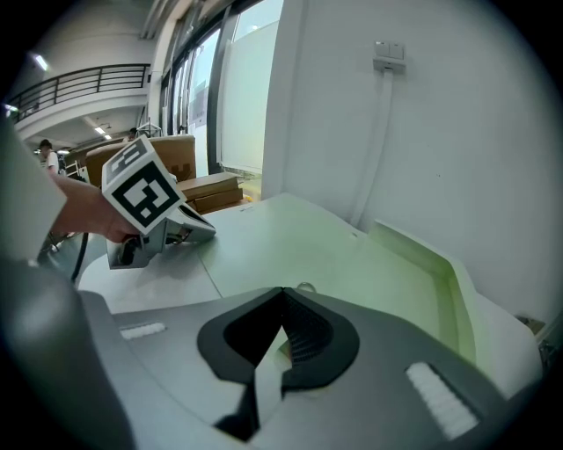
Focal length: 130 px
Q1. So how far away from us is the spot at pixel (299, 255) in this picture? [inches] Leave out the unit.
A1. 9.3

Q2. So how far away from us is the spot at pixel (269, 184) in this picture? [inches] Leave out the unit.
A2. 19.3

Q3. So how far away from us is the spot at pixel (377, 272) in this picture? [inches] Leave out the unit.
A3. 8.4

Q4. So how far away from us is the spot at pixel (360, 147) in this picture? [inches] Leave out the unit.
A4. 11.7

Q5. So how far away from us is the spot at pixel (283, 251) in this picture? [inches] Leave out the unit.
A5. 9.4

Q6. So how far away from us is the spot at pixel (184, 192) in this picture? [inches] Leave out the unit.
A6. 15.0

